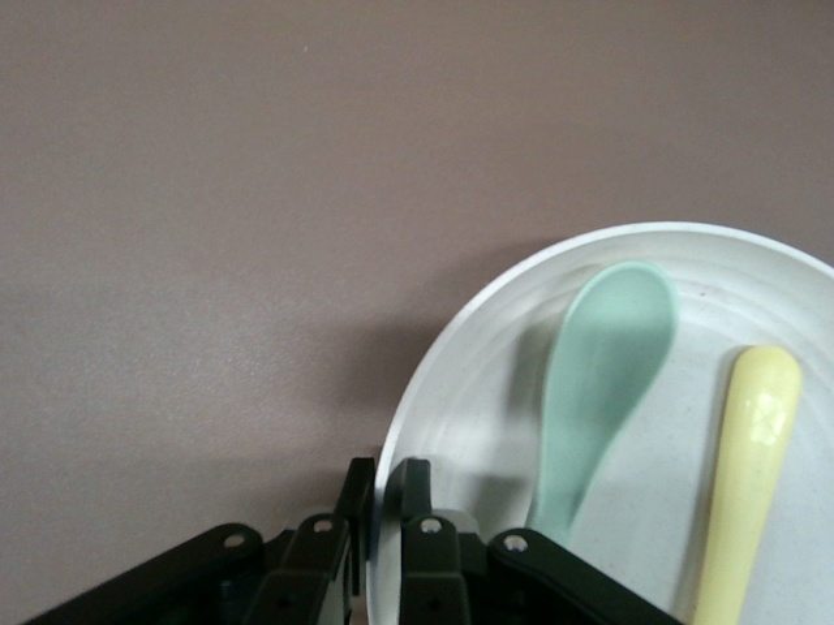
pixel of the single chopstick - not in view
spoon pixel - (600, 378)
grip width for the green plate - no green plate in view
